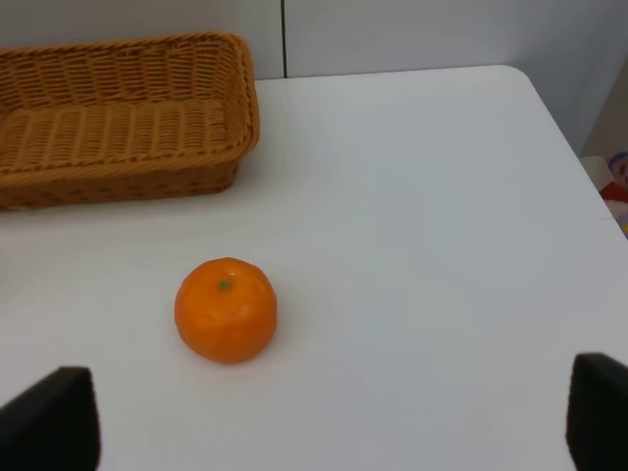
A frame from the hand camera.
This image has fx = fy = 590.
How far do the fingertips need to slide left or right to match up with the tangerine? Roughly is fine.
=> left 61 mm
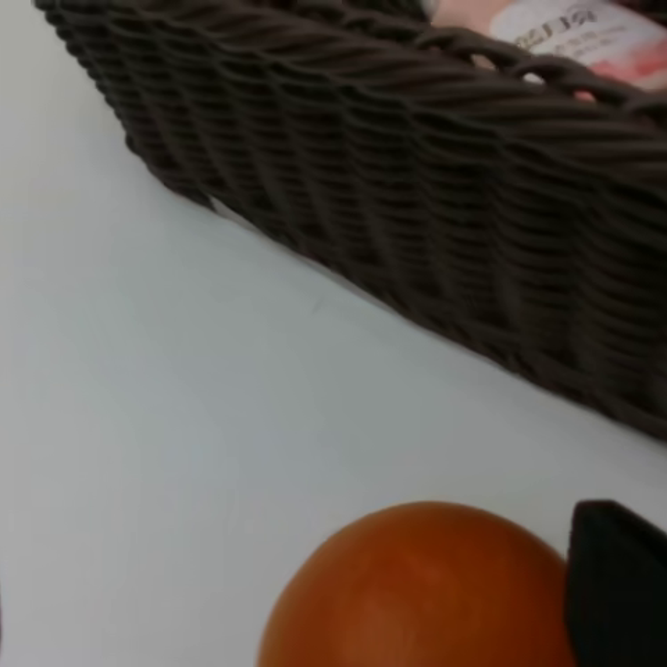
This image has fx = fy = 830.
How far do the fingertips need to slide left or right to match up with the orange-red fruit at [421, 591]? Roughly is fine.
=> right 23 mm
